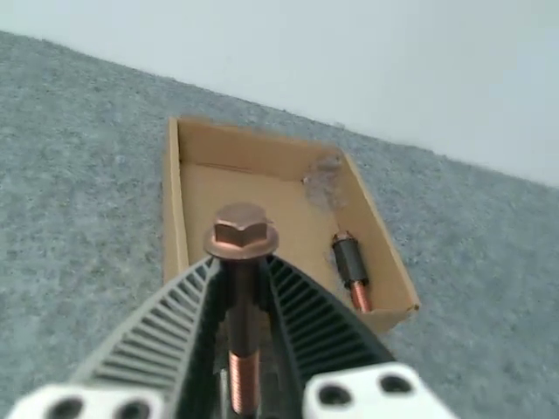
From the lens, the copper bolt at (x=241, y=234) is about 11.2 cm away.
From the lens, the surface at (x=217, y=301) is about 11.3 cm away.
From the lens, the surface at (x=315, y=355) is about 8.8 cm away.
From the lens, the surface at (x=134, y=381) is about 8.1 cm away.
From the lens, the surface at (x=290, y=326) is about 9.7 cm away.
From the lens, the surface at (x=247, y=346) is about 13.6 cm away.
